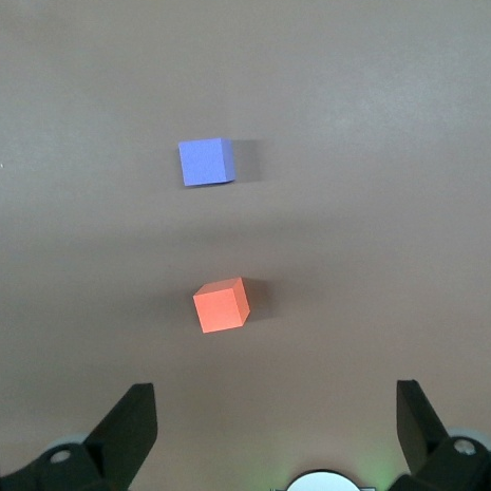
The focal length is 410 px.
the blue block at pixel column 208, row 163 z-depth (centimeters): 55.9
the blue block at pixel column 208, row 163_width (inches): 2.8
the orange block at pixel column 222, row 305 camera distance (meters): 0.601
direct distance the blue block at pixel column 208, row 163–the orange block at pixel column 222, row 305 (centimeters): 20.7
